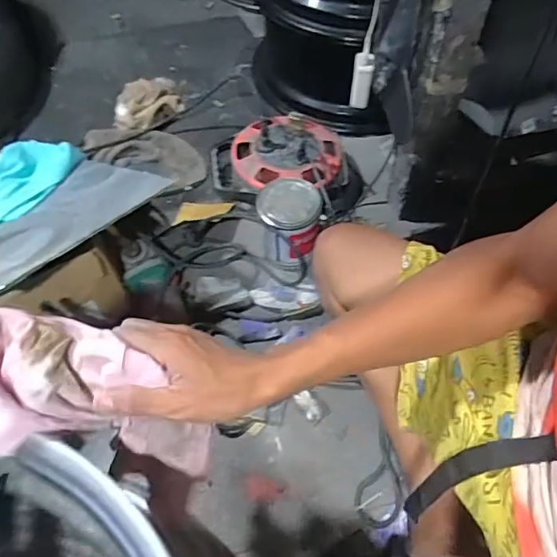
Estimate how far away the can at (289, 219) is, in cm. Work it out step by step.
Edges: (289, 178), (289, 270)
Actual span ~ 15.8 cm
Span in pixels = 270 - 178 = 92 px
Focal length ~ 490 px
Distance from the camera = focal length * actual span / span in pixels = 490 * 15.8 / 92 = 84.2 cm
